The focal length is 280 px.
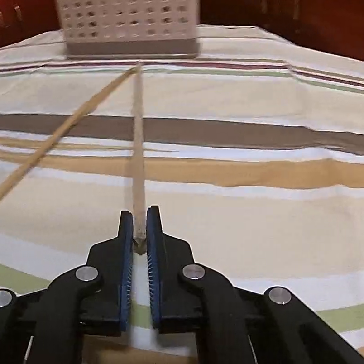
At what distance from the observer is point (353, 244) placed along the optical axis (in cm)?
12.7

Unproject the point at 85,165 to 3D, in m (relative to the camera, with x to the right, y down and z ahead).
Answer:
(-0.062, -0.010, 0.172)

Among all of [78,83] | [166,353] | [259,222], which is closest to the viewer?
[166,353]

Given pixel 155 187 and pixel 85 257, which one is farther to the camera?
pixel 155 187

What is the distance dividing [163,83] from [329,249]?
0.675 feet

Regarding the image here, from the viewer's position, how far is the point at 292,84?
0.255 m

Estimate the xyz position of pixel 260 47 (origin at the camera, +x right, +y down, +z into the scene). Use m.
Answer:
(0.114, -0.179, 0.338)

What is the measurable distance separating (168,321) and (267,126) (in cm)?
16.9

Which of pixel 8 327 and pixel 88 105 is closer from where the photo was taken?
pixel 8 327

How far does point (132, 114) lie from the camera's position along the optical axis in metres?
0.216

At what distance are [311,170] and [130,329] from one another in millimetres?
139

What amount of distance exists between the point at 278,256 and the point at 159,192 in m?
0.074

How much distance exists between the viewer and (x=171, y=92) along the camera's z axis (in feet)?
0.798

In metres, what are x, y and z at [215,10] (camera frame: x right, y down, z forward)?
(0.106, -0.453, 0.640)

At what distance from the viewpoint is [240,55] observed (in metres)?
0.314

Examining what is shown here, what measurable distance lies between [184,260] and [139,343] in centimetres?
4.2

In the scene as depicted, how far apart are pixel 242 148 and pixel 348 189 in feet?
0.257

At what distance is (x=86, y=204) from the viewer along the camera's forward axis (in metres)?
0.149

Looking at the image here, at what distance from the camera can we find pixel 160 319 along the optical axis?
6.9cm

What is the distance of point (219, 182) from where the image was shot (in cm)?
16.2

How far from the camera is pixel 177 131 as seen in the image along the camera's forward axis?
19.9cm

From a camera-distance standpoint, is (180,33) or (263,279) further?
(180,33)

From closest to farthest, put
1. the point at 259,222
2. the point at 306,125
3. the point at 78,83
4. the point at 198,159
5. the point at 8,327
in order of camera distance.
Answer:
the point at 8,327 → the point at 259,222 → the point at 198,159 → the point at 306,125 → the point at 78,83
